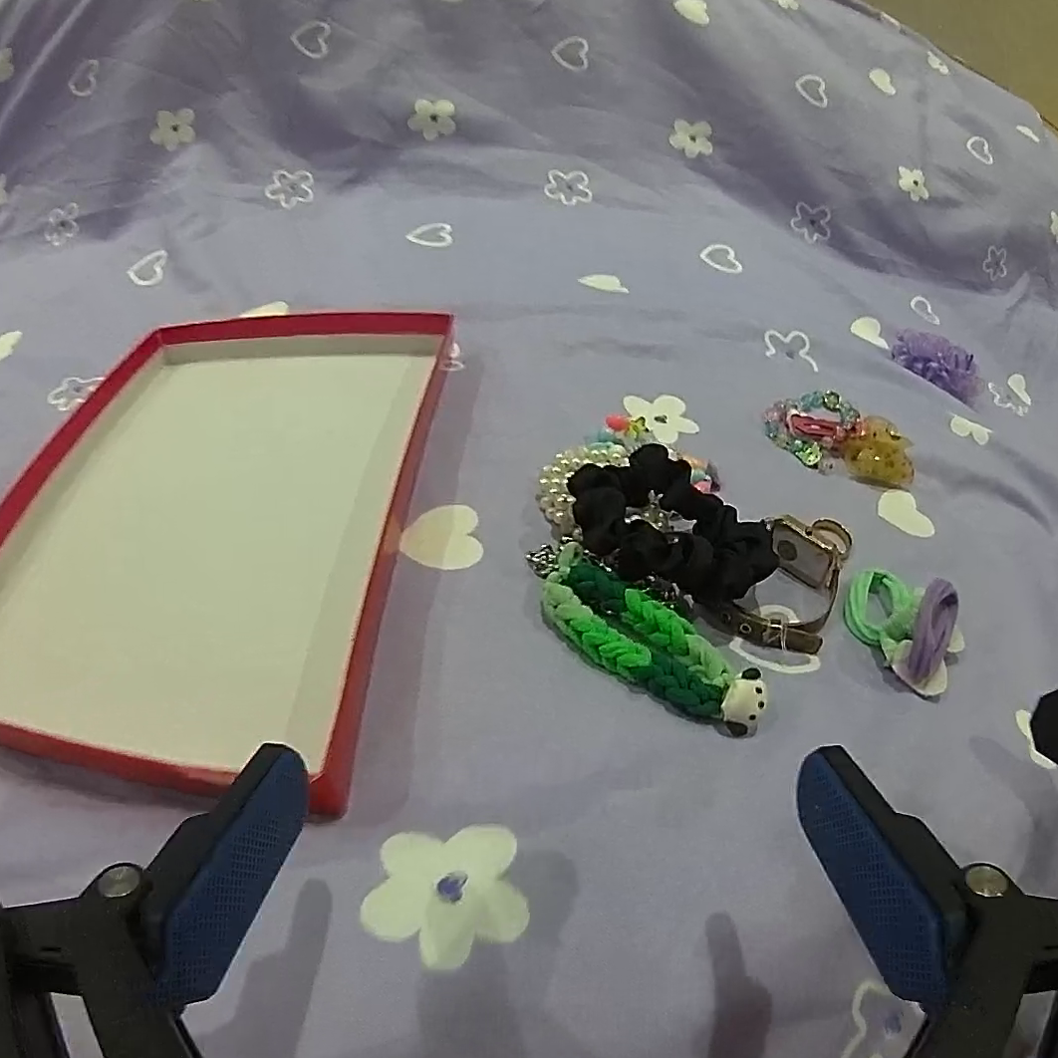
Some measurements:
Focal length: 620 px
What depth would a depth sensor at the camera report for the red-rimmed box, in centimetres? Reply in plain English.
Depth: 22.0 cm.

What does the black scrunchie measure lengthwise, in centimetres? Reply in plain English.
About 8.3 cm.

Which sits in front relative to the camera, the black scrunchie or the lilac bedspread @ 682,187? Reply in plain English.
The closer one is the black scrunchie.

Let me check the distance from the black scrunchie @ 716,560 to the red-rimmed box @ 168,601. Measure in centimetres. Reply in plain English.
Roughly 22.2 cm in a straight line.

